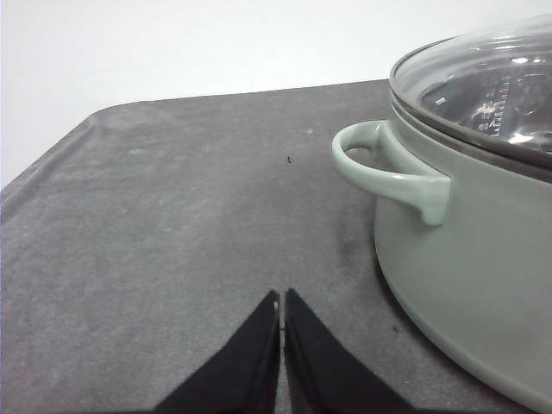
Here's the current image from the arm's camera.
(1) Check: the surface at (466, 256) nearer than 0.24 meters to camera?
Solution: Yes.
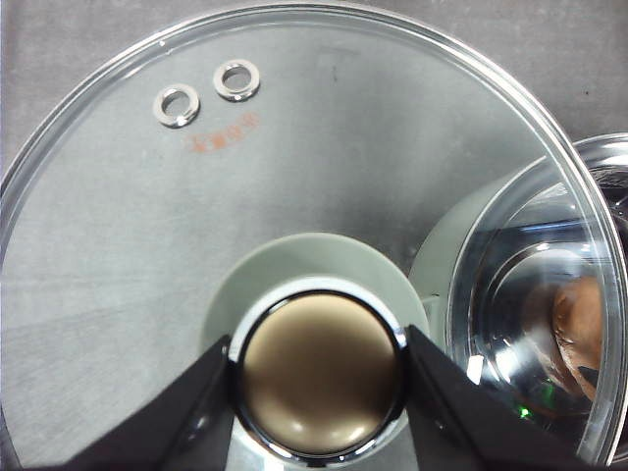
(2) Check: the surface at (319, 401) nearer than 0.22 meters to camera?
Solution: Yes.
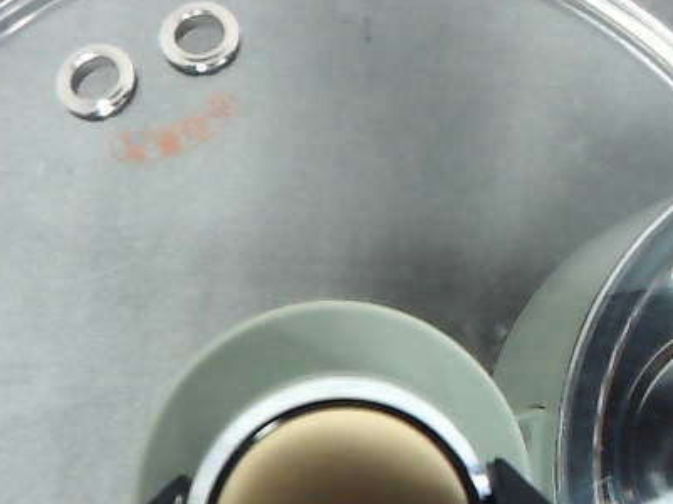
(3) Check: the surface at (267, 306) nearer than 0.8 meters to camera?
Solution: Yes.
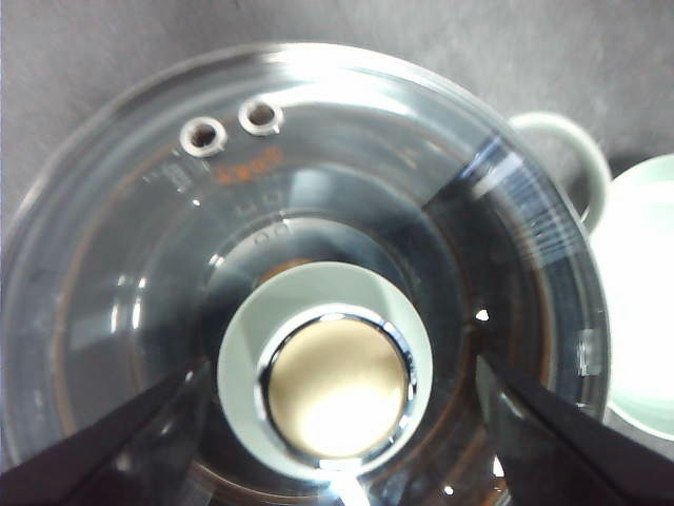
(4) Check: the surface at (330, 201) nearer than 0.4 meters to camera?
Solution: Yes.
